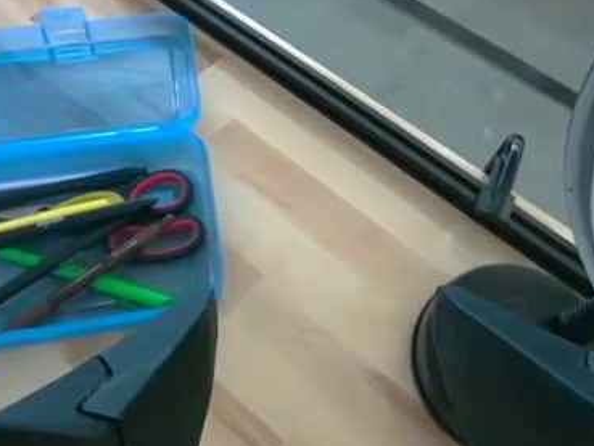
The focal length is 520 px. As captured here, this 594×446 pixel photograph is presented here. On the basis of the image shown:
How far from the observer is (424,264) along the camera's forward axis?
385 mm

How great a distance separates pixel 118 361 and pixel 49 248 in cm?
33.1

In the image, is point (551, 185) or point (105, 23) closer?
point (105, 23)

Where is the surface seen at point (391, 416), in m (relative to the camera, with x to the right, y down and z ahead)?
(0.061, 0.124, 0.335)

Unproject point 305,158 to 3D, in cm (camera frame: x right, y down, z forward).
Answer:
(0.6, -5.1, 42.3)

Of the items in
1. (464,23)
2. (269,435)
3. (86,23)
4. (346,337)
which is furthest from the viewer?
(464,23)

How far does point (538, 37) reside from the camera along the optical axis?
174.2cm

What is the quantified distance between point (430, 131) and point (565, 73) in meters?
0.543

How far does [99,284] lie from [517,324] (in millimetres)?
316

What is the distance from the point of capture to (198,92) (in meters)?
0.415

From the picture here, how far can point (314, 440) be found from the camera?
325 mm

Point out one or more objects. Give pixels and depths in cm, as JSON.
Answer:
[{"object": "green pen", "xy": [131, 292], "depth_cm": 35.1}, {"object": "translucent blue supply box", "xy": [52, 181], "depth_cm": 38.8}, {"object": "yellow pen", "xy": [18, 224], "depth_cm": 36.2}]

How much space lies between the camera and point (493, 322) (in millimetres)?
87

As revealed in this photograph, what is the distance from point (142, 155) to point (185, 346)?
13.69 inches

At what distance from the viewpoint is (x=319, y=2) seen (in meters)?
1.743

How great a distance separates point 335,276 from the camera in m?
0.377

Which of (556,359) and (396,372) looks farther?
(396,372)

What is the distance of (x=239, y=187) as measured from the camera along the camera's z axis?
0.407 m
